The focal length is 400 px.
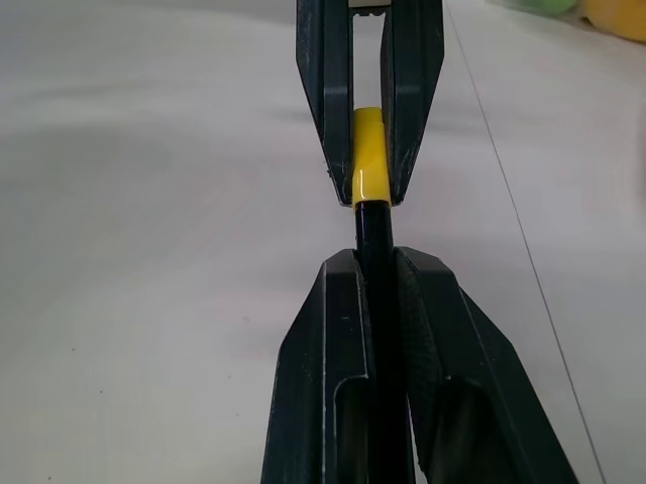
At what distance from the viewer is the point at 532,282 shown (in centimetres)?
25.9

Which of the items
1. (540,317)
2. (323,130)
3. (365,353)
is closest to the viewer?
(365,353)

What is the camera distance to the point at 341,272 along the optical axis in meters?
0.08

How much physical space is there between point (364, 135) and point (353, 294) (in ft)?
0.17

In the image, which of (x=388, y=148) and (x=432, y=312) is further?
(x=388, y=148)

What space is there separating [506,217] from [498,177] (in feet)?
0.12

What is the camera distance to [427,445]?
0.07 meters

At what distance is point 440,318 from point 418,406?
0.052 feet

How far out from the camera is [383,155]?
10.4cm

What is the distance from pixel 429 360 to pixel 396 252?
0.03m

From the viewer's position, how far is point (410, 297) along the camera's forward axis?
7.6 cm

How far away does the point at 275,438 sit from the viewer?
2.18 inches

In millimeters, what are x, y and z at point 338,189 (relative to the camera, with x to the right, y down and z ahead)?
(5, -13, 102)

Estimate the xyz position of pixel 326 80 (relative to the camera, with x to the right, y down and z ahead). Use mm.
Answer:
(2, -43, 107)

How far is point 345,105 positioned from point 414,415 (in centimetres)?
7.6

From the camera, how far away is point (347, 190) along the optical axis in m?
0.10

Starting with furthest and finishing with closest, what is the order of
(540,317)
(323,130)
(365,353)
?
(540,317) → (323,130) → (365,353)

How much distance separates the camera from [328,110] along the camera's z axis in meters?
0.10

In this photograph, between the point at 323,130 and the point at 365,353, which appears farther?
the point at 323,130

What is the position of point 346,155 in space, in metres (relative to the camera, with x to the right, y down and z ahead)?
(0.007, -0.022, 0.101)

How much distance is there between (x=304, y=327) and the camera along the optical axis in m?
0.07

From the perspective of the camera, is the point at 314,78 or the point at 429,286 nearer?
the point at 429,286

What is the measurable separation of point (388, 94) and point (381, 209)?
0.03m
